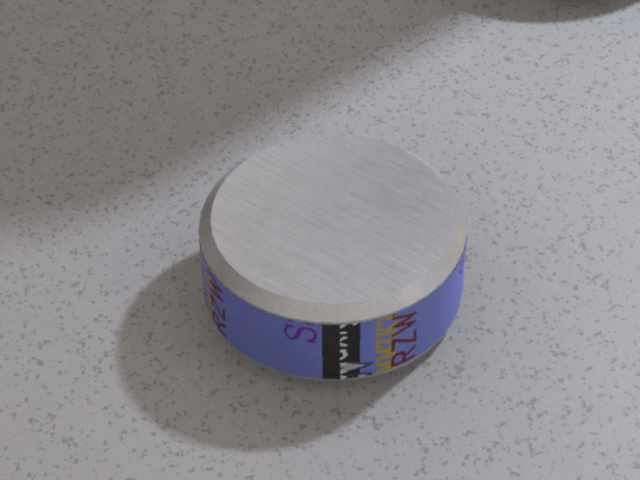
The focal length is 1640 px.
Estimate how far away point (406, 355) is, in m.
0.511
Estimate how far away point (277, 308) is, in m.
0.494
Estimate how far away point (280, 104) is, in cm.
61.1
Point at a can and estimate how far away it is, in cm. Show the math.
Position in the image: (333, 257)
Endpoints: (201, 258), (464, 258)
Apparent size = 464 − 201 = 263 px
True size ≈ 8.2 cm
Distance from the camera = focal length × true size / apparent size = 1640 × 8.2 / 263 = 51.1 cm
